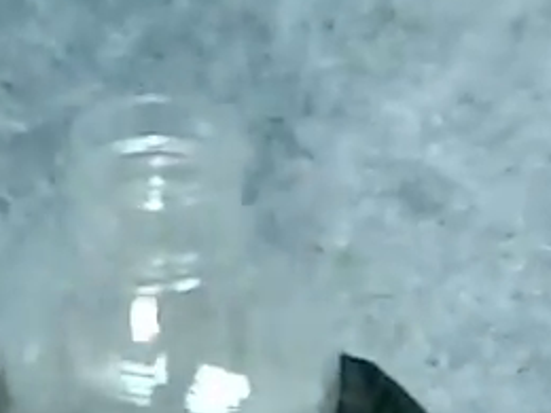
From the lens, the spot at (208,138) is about 13 centimetres away.
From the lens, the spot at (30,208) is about 13 centimetres away.
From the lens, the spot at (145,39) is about 12 centimetres away.
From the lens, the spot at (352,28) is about 12 centimetres away.
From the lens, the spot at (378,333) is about 14 centimetres away.
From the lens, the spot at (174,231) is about 12 centimetres away.
